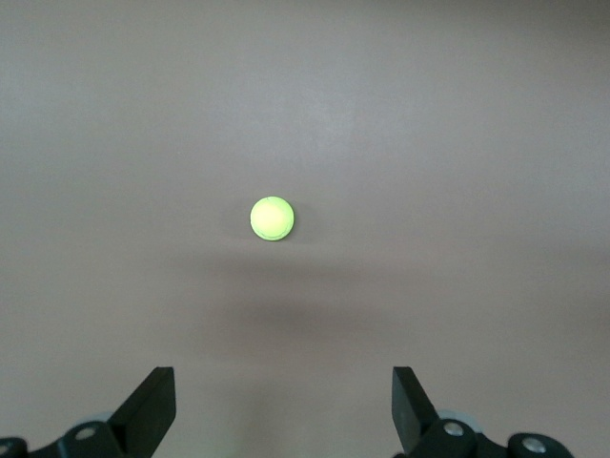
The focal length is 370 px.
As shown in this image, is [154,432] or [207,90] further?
[207,90]

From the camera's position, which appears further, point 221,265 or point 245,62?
point 221,265

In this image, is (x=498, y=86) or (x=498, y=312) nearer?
(x=498, y=86)

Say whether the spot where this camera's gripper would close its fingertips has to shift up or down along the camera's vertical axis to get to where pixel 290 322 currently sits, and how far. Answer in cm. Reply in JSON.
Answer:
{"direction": "down", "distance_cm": 8.8}

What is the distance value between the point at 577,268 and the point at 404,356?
314 millimetres

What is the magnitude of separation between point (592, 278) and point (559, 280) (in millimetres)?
53

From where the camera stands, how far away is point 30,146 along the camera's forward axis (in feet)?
1.919

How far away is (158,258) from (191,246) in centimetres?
5.8

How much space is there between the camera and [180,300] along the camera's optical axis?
2.026 ft

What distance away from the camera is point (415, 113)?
0.564 meters

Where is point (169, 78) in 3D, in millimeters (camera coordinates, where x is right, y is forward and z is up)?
(-213, 564, 237)

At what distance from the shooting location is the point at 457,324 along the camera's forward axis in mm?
613

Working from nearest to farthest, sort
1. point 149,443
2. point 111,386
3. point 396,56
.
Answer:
point 149,443 < point 396,56 < point 111,386

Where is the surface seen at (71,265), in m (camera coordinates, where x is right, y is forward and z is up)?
(-0.396, 0.613, -0.054)

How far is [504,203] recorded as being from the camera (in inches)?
22.88

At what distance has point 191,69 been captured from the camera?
562 mm

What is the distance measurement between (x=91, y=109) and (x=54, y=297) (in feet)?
1.048

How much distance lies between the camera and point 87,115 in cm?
57.6

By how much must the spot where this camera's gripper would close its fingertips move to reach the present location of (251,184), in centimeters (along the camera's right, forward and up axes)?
(-8.0, 42.3, 13.9)

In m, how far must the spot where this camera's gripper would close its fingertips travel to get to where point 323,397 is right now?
0.524

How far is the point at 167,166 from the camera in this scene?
58.5 centimetres

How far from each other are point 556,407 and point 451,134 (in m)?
0.503

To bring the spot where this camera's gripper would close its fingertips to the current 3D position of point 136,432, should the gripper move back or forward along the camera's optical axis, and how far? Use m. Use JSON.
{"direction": "back", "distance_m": 0.046}

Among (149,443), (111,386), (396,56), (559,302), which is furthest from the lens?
(111,386)

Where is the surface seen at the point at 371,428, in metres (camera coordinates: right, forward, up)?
(0.111, 0.645, -0.344)

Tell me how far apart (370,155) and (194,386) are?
0.492 m

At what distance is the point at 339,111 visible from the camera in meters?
0.566
